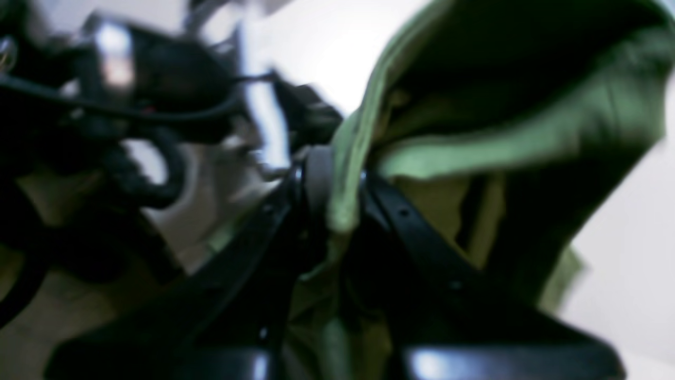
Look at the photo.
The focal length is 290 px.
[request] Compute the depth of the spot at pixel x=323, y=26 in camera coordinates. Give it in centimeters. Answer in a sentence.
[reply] Relative to the camera, the spot at pixel x=323, y=26 sits at a depth of 29.2 cm.
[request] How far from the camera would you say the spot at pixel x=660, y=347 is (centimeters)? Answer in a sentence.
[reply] From the lens, the spot at pixel x=660, y=347 is about 19.6 cm away.
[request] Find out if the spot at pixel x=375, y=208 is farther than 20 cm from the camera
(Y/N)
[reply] N
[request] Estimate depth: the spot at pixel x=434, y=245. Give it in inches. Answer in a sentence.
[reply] The spot at pixel x=434, y=245 appears at a camera distance of 2.7 in.
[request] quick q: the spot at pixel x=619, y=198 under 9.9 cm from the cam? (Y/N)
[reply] N
